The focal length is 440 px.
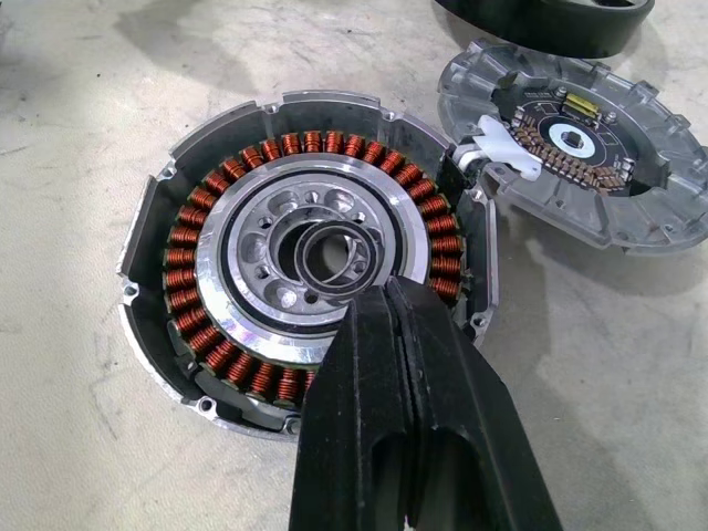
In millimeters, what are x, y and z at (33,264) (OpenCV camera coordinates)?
(-97, 0, 135)

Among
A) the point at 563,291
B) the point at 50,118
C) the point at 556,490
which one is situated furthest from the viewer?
the point at 50,118

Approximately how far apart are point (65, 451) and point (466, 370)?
10.8cm

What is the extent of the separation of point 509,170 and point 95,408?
12.9 cm

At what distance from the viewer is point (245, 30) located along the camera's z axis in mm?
177

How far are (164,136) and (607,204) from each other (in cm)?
14.4

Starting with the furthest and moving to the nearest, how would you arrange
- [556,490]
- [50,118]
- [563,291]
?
[50,118] > [563,291] > [556,490]

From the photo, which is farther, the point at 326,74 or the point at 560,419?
the point at 326,74

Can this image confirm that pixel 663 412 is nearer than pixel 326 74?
Yes

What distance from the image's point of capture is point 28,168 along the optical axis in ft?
0.492

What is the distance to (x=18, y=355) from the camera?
12.3 centimetres

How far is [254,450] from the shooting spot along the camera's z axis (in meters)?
0.113

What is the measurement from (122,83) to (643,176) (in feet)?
0.609

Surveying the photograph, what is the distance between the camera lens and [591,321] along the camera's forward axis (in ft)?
0.412

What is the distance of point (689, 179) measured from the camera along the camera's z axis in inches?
4.99

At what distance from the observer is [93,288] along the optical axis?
0.132 metres

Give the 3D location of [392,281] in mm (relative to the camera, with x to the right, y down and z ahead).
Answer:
(11, 4, 102)

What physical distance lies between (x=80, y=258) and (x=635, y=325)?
0.169m

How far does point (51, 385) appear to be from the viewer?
120 mm

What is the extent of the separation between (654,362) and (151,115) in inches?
7.19

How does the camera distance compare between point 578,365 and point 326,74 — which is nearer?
point 578,365

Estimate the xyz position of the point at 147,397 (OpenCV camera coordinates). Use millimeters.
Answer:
(-54, 36, 119)

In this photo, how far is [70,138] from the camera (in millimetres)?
155
